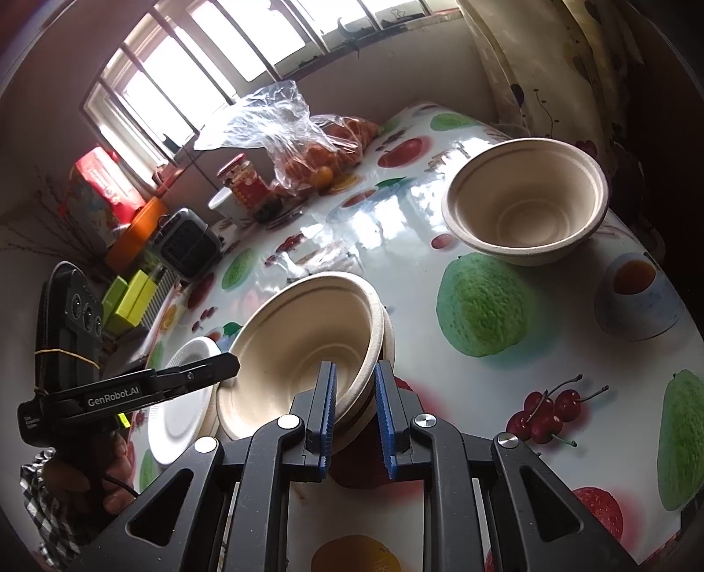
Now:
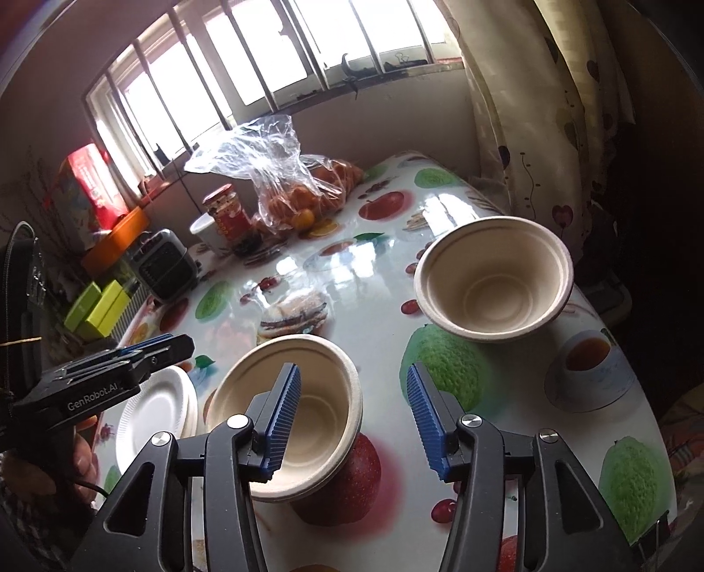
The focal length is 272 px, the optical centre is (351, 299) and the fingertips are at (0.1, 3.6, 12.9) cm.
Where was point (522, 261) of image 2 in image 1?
[551, 183]
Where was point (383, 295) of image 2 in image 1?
[412, 234]
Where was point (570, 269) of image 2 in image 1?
[603, 182]
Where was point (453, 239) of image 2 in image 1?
[477, 165]
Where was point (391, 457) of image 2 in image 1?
[435, 402]
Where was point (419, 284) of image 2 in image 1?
[447, 210]
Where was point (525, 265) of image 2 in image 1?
[555, 186]
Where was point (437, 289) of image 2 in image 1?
[467, 214]
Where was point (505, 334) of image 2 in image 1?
[546, 246]
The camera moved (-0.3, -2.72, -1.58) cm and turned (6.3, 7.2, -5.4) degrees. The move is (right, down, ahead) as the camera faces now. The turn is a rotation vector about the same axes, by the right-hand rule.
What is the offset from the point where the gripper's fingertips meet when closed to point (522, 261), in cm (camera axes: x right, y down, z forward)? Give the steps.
Match in image 1: (551, 183)
Lens distortion: too large to triangulate
Depth by eye: about 20.8 cm
Right of the camera: about 15.3 cm
Down from the camera: about -3.4 cm
From the fingertips = (right, down, depth) - fingertips = (15.3, -3.4, 20.8) - (0.1, 3.6, 12.9) = (15.2, -7.0, 7.9) cm
Is that point where the fingertips would close? no
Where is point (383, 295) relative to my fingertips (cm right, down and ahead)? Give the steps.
Match in image 1: (412, 234)
Lens distortion: too large to triangulate
Depth by eye: about 28.6 cm
Right of the camera = (x - centre x) * depth / focal length = (383 - 351) * 28.6 / 272 = 3.4 cm
Down from the camera = (y - centre y) * depth / focal length = (295 - 299) * 28.6 / 272 = -0.4 cm
From the fingertips = (right, down, depth) - fingertips = (3.4, -0.4, 28.6) - (0.1, 3.6, 12.9) = (3.3, -4.0, 15.7) cm
Is that point where the fingertips would close? no
